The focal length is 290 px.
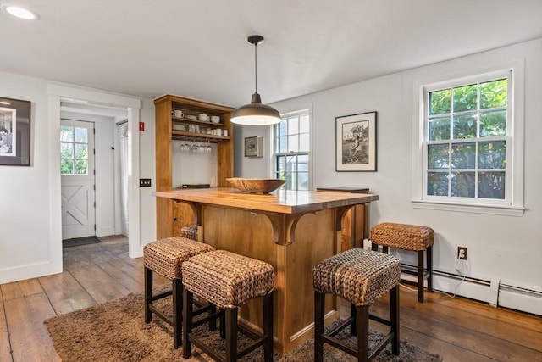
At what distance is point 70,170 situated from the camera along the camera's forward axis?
16.9 ft

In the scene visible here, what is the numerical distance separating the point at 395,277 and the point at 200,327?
58.0 inches

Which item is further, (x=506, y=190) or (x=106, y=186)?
(x=106, y=186)

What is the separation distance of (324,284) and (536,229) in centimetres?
208

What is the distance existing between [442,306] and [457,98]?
78.4 inches

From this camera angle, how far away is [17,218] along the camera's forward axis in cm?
329

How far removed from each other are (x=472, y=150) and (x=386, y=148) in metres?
0.81

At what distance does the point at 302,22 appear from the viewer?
2.15 m

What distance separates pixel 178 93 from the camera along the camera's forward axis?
13.0 ft

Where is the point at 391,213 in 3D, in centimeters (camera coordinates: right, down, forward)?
(136, 36, 329)

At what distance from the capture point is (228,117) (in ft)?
15.9

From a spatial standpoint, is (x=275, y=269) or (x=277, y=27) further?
(x=277, y=27)

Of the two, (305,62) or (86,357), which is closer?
(86,357)

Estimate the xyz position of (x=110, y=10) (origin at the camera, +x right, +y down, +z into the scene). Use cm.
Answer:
(-109, -115, 198)

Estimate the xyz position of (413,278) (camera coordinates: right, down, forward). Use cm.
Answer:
(150, 102, 306)

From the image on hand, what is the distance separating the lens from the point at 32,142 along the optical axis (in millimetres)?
3350

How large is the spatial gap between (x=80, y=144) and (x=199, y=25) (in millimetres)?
4228

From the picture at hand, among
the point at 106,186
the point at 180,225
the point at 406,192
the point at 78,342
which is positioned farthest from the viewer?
the point at 106,186

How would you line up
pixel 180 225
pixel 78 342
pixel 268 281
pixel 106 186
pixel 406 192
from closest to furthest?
pixel 268 281 → pixel 78 342 → pixel 406 192 → pixel 180 225 → pixel 106 186

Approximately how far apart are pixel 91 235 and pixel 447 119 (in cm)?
594

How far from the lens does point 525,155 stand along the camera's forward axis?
2459 mm

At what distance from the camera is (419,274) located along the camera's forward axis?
270 cm

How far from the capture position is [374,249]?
120 inches
